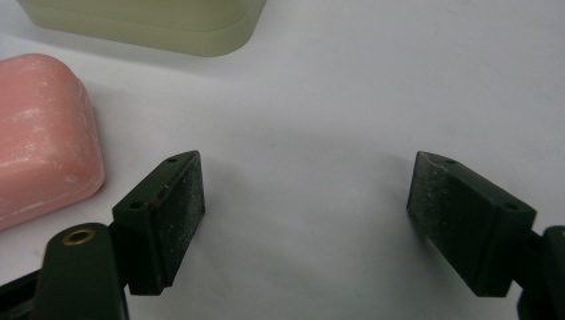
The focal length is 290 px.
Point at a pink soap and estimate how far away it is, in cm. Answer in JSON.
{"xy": [40, 134], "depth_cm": 8.4}
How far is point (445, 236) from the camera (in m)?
0.075
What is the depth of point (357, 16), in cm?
15.2
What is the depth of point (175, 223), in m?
0.071
